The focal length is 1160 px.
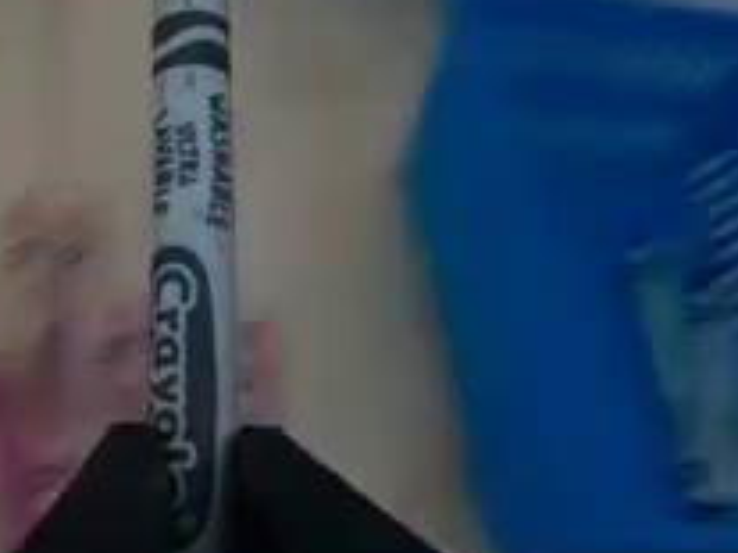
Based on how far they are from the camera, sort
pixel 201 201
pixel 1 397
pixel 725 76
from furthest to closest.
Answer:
pixel 725 76, pixel 1 397, pixel 201 201

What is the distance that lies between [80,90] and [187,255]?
0.224 m

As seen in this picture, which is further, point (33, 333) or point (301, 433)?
point (301, 433)

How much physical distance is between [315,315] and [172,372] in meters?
0.203

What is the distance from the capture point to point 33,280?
10.75 inches

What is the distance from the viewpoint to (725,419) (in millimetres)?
332

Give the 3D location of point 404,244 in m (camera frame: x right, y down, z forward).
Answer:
(0.008, -0.009, 0.332)

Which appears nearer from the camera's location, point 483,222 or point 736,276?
point 483,222

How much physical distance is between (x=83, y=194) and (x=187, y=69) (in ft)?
0.625

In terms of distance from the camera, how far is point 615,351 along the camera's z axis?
337 millimetres

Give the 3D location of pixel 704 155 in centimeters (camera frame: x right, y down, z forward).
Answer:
(9.6, -3.6, 37.4)

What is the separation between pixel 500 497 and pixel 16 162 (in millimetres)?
148

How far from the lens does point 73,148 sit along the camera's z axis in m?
0.307

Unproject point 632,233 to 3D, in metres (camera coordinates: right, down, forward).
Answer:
(0.074, -0.012, 0.364)

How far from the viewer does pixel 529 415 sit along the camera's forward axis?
26.7 cm

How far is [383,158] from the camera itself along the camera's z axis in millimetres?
348

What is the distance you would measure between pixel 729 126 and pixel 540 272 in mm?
128

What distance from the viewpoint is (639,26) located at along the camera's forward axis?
33.9 cm

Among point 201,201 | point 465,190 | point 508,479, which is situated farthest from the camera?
point 465,190

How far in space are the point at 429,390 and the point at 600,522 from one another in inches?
2.95

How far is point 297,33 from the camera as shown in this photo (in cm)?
36.3

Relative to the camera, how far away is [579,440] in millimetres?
246

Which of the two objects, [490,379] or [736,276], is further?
[736,276]
